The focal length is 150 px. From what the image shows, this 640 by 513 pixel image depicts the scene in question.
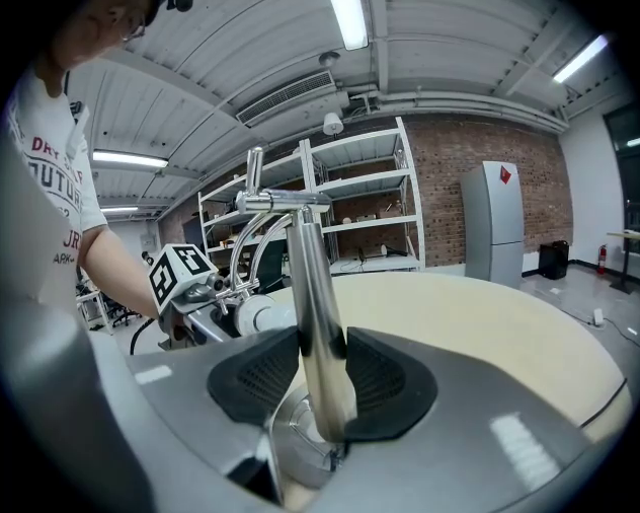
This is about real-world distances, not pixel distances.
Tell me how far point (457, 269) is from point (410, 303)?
71.16 inches

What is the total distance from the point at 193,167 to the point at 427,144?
3972 millimetres

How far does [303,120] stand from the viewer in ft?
4.933

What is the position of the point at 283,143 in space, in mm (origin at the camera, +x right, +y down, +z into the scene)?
(-540, -1633, 1889)

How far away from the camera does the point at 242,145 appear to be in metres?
2.089

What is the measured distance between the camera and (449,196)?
1413mm

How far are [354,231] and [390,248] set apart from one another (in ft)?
1.741

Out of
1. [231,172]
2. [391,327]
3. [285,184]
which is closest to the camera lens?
[391,327]

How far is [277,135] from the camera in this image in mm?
1727

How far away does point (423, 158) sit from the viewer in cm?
143.3

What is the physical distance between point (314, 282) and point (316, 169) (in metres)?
1.774

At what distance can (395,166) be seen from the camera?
1.552 metres

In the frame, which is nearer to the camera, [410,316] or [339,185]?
[410,316]

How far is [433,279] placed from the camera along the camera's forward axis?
49.7cm

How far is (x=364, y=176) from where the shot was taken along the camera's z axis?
47.15 inches

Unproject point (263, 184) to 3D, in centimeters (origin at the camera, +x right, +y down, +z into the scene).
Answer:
(-76.8, -98.6, 190.6)

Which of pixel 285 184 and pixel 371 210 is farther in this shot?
pixel 285 184
